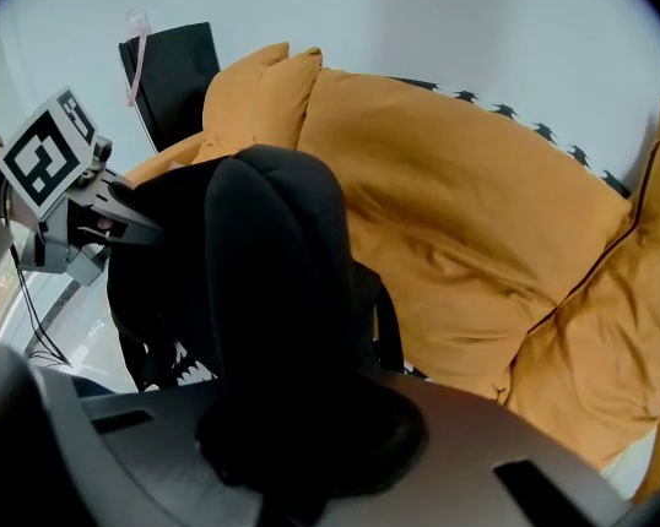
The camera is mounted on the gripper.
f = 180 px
how much farther is the spot at (194, 135) compared to the spot at (234, 106)
Roughly is fine.
Around 6 in deeper.
how much farther is the spot at (207, 136) compared to the spot at (317, 104)
Roughly is fine.
Around 8 in deeper.
how much farther is the spot at (177, 161) compared to the spot at (472, 238)
Roughly is fine.
Around 13 in deeper.
Less than 3.1 in between the lens and the spot at (432, 180)? (yes/no)
no
